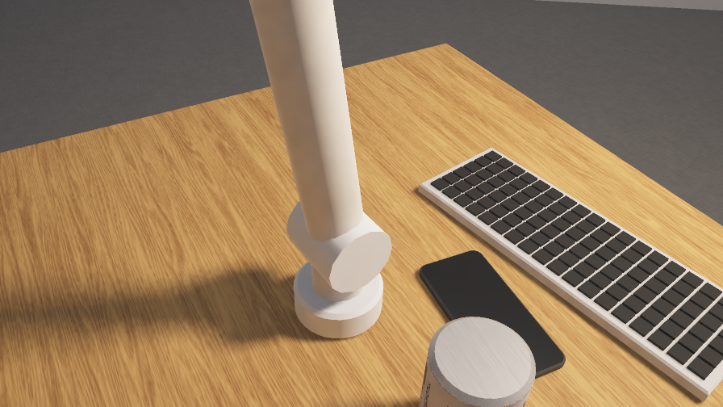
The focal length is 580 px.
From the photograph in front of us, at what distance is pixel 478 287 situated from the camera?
0.59m

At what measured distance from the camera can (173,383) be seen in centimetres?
50.3

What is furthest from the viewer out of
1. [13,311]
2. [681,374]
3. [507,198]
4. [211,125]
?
[211,125]

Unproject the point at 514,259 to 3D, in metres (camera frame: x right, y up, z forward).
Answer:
(0.163, -0.060, 0.620)

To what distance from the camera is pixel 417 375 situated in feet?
1.69

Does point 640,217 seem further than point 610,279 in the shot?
Yes

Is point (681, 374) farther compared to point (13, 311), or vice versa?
point (13, 311)

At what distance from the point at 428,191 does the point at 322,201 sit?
27.1 centimetres

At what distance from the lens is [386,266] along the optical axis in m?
0.61

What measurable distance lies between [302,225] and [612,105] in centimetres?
241.3

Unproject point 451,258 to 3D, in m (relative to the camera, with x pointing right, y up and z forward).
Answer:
(0.095, -0.058, 0.615)

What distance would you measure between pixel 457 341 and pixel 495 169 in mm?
353

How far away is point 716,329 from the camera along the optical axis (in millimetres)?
543

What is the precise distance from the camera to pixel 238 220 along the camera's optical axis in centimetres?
66.4

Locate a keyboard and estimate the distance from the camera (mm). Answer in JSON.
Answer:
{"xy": [591, 265], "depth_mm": 602}

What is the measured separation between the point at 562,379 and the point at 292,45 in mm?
372

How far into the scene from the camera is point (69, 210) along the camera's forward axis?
66.8cm

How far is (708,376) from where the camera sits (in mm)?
507
